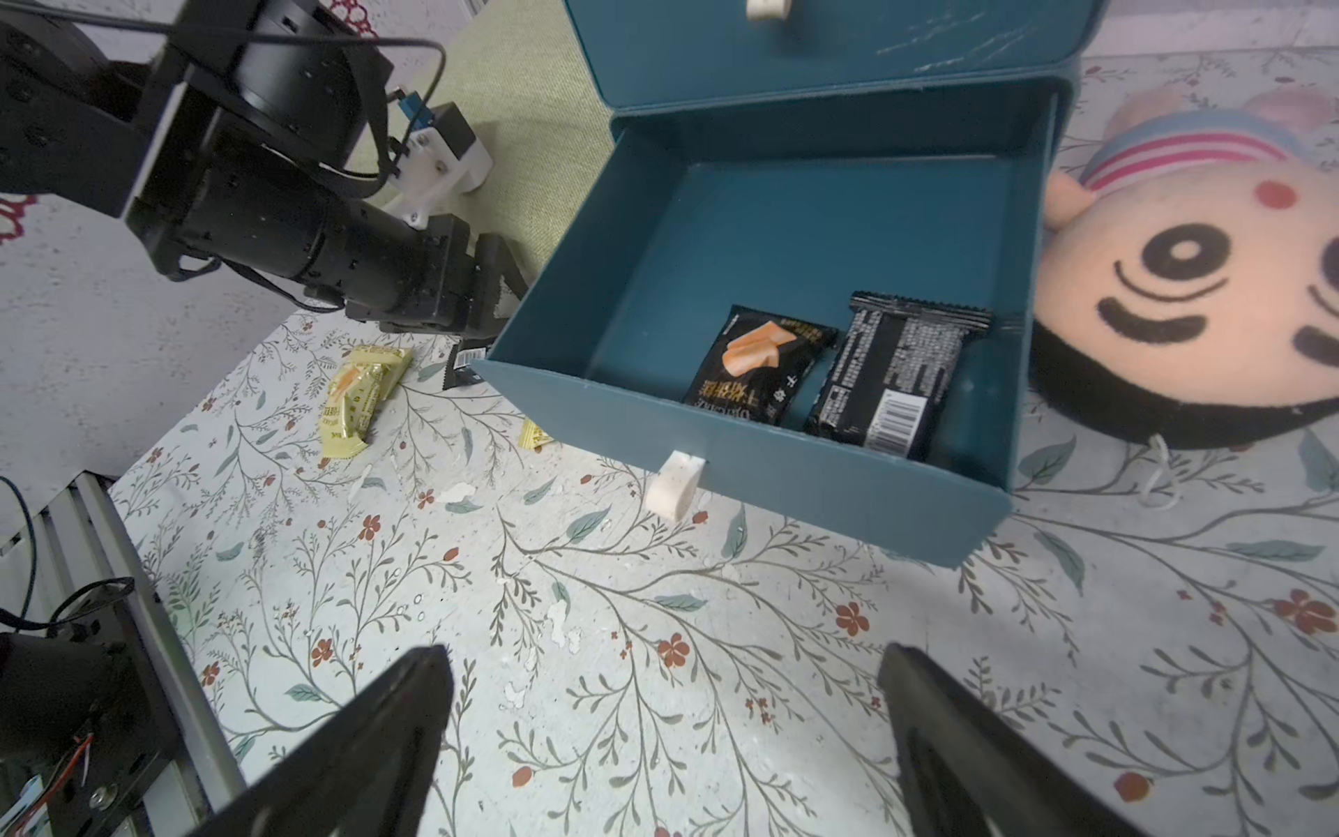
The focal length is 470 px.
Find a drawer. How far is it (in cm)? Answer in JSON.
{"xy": [774, 207], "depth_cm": 26.3}
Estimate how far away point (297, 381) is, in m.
0.483
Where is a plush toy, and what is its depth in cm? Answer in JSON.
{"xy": [1188, 274], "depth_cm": 17.1}
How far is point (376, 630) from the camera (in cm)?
29.9
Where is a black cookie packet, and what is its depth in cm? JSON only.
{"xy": [764, 350], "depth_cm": 20.2}
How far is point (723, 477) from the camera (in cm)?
17.9
